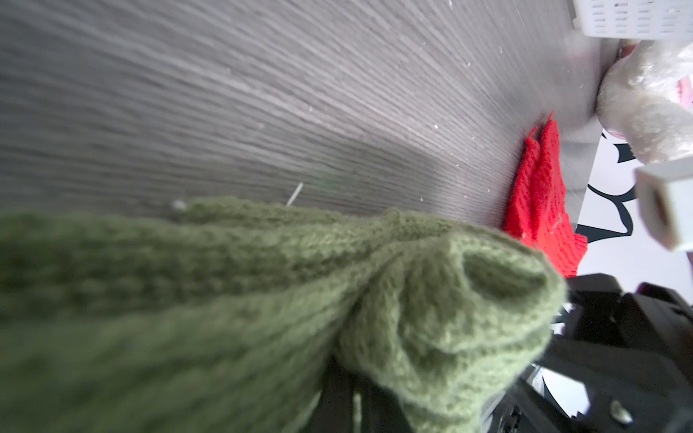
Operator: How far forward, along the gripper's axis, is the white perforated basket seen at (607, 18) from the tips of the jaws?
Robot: roughly 198 mm
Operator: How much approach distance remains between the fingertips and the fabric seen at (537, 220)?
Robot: roughly 128 mm
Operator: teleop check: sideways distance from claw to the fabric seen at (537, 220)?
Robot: right by 168 mm
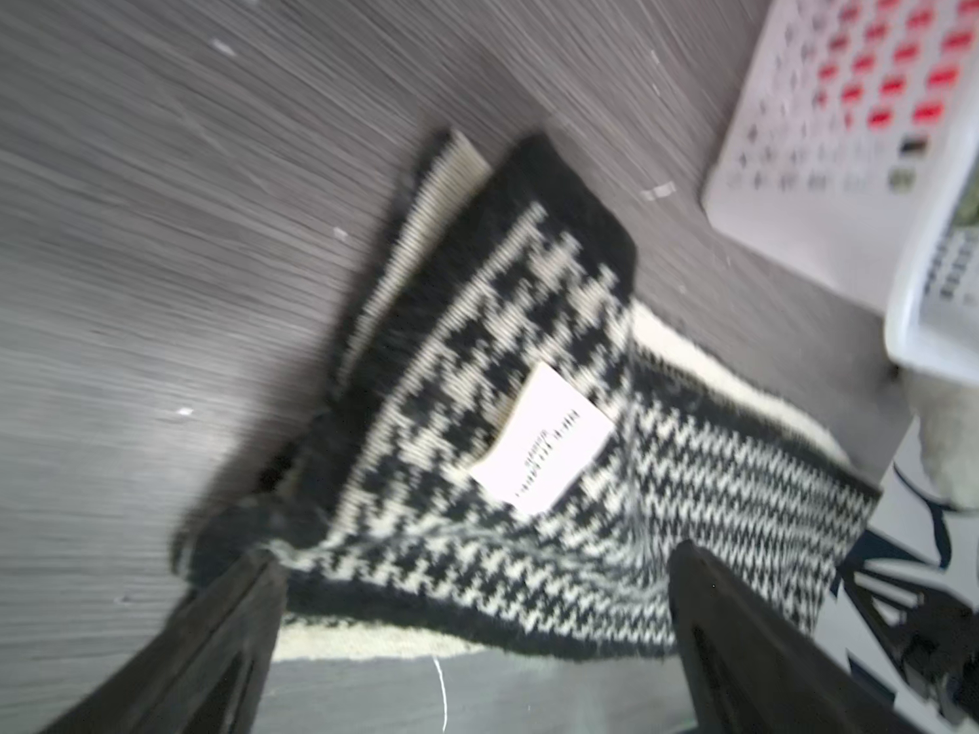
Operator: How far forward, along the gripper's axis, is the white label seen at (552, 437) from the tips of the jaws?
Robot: roughly 73 mm
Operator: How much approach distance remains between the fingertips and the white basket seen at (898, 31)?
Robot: roughly 121 mm
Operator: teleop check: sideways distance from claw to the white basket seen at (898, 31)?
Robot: right by 154 mm
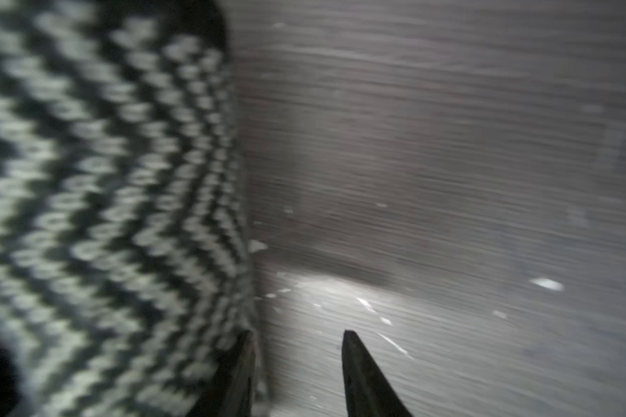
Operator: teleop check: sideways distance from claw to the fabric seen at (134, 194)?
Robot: left by 44 mm
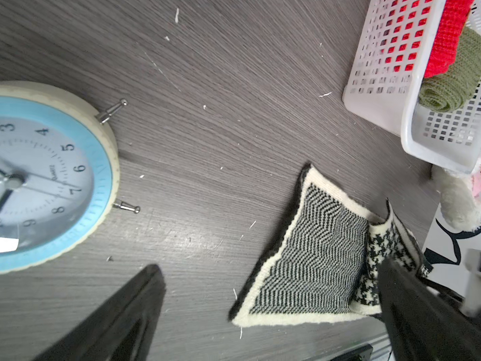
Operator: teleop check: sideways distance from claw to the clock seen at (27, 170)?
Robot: left by 112 mm
